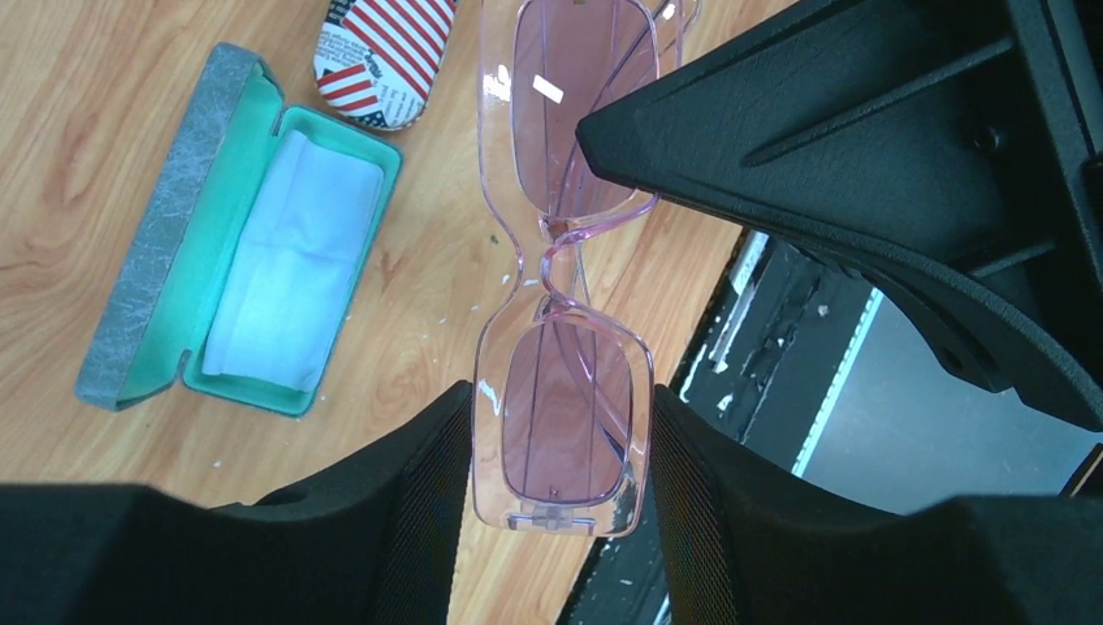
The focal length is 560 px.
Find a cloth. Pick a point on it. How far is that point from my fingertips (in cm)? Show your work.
Where the fingertips would meet: at (558, 388), depth ~ 14.9 cm
Cloth: at (305, 235), depth ~ 31.1 cm
Ahead = object depth - fingertip depth = 31.1 - 14.9 = 16.2 cm
Right of the fingertips ~ -14.2 cm
Down from the fingertips ~ -6.5 cm
Total distance = sqrt(ahead**2 + right**2 + down**2) = sqrt(16.2**2 + (-14.2)**2 + (-6.5)**2) = 22.5 cm
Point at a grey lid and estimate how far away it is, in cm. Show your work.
Position in the image: (232, 61)
Opposite edges: (113, 410), (255, 53)
Size in pixels = sqrt((255 - 113)**2 + (410 - 53)**2) = 384 px
Physical size ~ 15.6 cm
Distance from the camera = focal length * physical size / size in pixels = 560 * 15.6 / 384 = 22.8 cm
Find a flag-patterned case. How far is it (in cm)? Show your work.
Position in the image: (384, 35)
Opposite edges: (319, 38), (437, 70)
Size in pixels = sqrt((437 - 319)**2 + (70 - 38)**2) = 122 px
Physical size ~ 6.0 cm
Distance from the camera = focal length * physical size / size in pixels = 560 * 6.0 / 122 = 27.5 cm
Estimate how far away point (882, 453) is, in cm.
45.9
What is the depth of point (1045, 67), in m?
0.095
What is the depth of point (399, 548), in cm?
8.1
